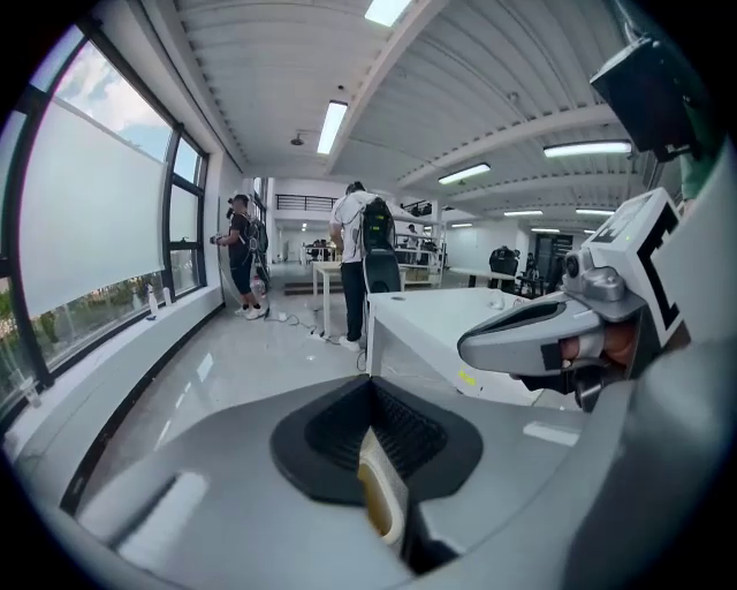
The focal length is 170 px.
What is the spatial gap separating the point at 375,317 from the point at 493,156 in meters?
3.709

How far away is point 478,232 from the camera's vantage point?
191.82 inches

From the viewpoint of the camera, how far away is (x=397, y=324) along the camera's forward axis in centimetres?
48.3

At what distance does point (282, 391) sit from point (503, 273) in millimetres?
3191

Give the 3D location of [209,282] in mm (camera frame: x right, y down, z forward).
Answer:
(-2520, -149, 2221)

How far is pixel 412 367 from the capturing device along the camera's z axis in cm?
134.3

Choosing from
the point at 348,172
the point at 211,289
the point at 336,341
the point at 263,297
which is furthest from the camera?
the point at 348,172

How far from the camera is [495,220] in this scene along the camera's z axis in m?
4.675

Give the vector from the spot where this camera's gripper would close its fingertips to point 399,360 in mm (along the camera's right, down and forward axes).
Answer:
(274, 537, 1329)

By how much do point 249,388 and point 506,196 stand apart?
244.55 inches

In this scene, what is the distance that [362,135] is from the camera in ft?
7.340

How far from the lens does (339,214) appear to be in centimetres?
132.4

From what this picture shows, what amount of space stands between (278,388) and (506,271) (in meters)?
3.231

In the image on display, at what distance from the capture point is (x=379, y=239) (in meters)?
1.272

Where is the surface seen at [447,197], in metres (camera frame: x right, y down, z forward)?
(2.380, -2.792, 4.488)

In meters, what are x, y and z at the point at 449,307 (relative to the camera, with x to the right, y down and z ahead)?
(0.284, 0.051, 0.560)

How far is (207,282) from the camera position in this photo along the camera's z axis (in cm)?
221.5

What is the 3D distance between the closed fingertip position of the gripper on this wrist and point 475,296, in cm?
76.5

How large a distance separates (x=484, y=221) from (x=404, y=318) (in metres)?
6.169

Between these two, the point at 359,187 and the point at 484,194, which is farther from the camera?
the point at 484,194

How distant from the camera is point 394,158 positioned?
9.639 feet

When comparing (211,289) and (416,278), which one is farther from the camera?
(416,278)

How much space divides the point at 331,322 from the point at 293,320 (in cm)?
50.3

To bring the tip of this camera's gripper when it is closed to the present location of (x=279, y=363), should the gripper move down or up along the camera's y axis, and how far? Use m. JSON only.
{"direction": "down", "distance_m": 0.542}

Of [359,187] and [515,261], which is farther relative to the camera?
[515,261]

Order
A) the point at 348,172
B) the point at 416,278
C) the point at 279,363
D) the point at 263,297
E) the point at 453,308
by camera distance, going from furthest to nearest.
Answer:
the point at 416,278 → the point at 348,172 → the point at 263,297 → the point at 279,363 → the point at 453,308

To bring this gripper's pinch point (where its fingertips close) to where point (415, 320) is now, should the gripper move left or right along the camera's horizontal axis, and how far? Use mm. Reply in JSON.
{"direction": "right", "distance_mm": 119}
